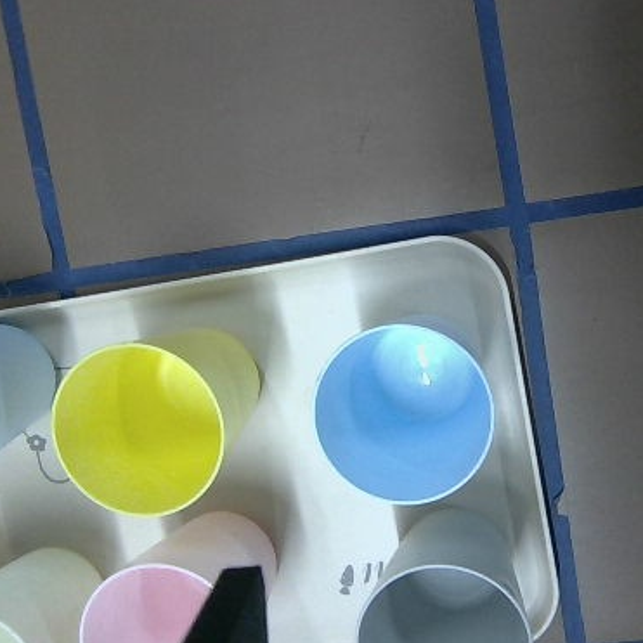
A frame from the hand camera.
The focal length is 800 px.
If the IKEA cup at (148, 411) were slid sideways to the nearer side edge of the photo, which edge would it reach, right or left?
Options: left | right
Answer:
left
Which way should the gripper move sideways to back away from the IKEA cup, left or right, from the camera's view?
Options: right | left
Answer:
right
